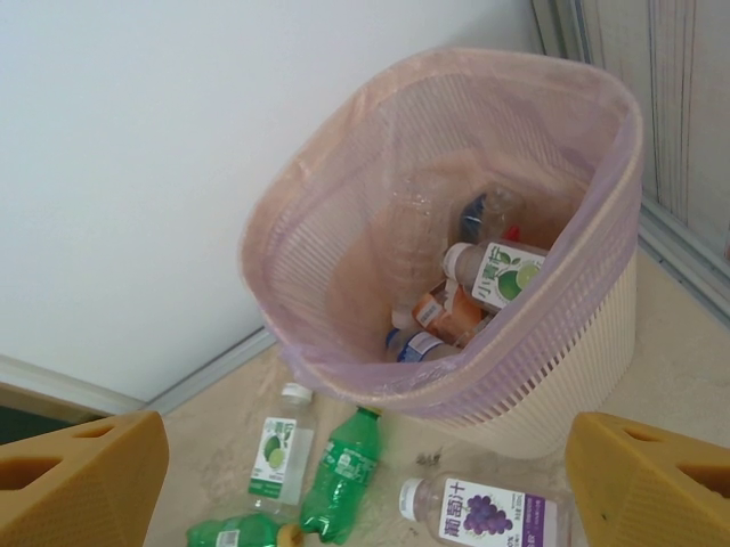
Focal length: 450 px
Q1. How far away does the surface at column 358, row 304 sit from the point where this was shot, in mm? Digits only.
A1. 476

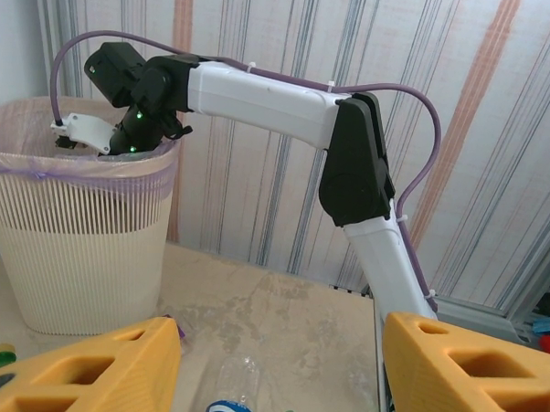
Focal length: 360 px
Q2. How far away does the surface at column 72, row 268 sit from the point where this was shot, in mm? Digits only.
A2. 463

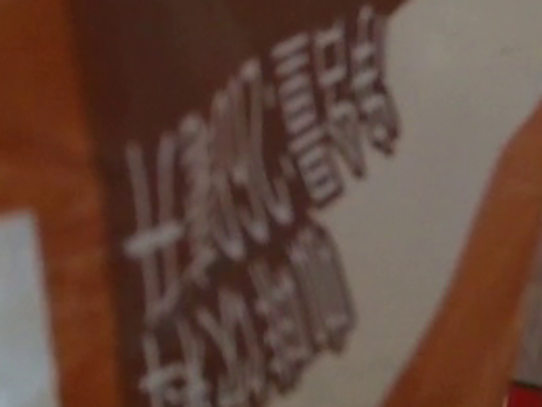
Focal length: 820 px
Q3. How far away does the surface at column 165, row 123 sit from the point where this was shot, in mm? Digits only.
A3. 52

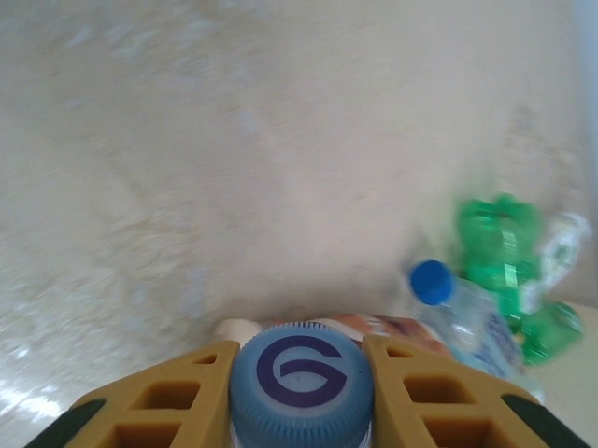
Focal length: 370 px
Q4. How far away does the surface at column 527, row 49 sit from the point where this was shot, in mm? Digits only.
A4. 356

